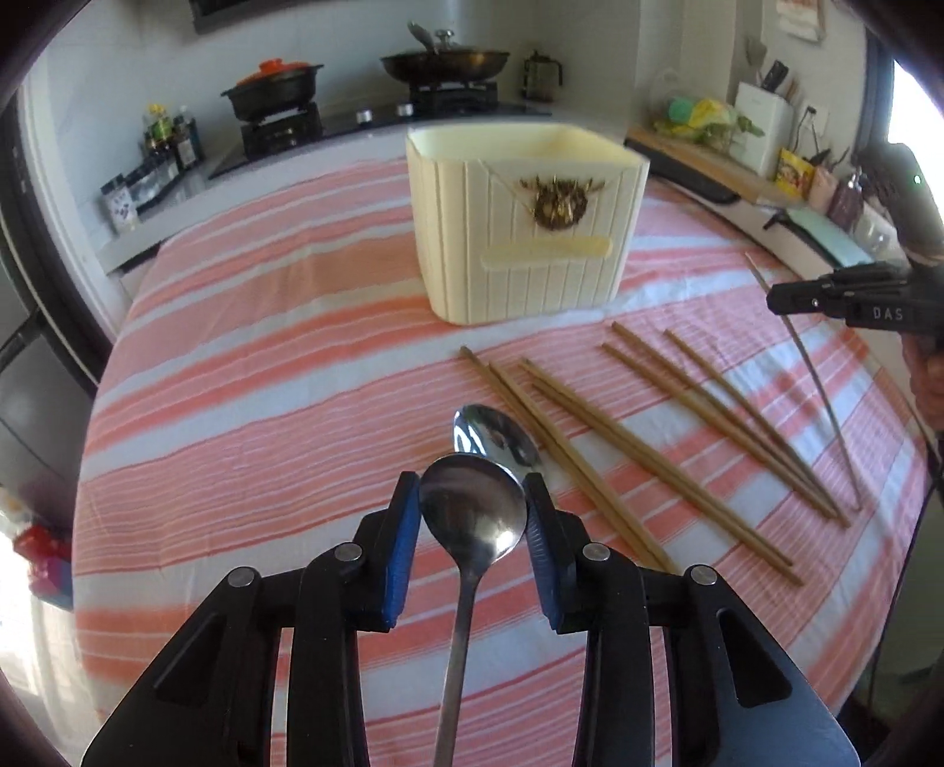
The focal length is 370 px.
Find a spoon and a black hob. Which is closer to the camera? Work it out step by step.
Spoon: pixel (483, 429), depth ≈ 18.4 cm
Black hob: pixel (447, 102), depth ≈ 67.3 cm
Compare the depths: 18.4 < 67.3
Closer to the camera: spoon
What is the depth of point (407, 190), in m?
0.44
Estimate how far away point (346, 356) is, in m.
0.25
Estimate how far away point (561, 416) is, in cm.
21.6
